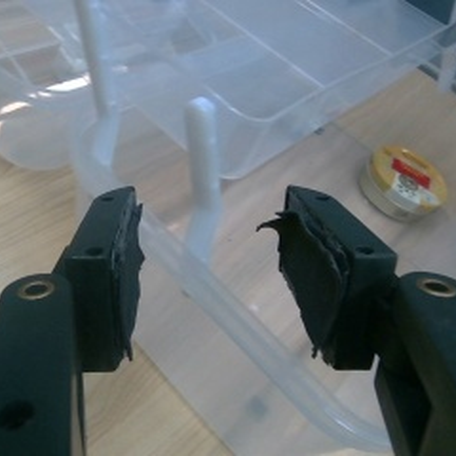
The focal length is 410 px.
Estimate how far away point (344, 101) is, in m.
0.182
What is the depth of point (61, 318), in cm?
6.7
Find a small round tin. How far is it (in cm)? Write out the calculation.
Position in the image: (403, 185)
Edges: (371, 159), (433, 209)
Size in pixels = sqrt((433 - 371)^2 + (209 - 159)^2) = 80 px
Actual size: about 6.3 cm
Distance from the camera = focal length * actual size / size in pixels = 410 * 6.3 / 80 = 32.3 cm
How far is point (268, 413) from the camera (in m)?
0.229
